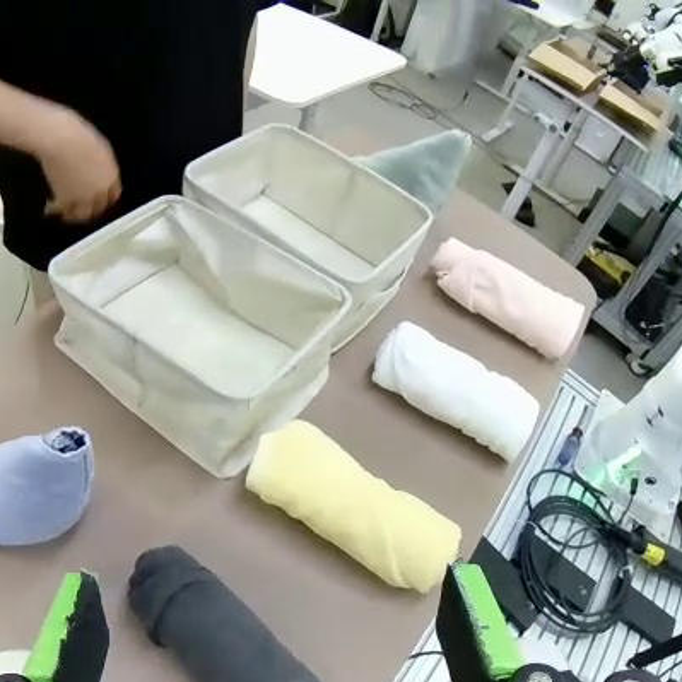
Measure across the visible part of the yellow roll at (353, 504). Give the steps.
Physical size: about 8.1 cm
Endpoints: (328, 543), (373, 476)
Apparent size = sqrt((373 - 328)^2 + (543 - 476)^2) = 81 px
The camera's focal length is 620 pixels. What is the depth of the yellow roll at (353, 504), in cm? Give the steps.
Depth = focal length * physical size / apparent size = 620 * 8.1 / 81 = 62.0 cm
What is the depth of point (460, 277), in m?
0.850
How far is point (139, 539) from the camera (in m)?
0.607
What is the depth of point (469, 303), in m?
0.861
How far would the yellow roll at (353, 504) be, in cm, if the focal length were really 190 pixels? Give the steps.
Depth = focal length * physical size / apparent size = 190 * 8.1 / 81 = 19.0 cm
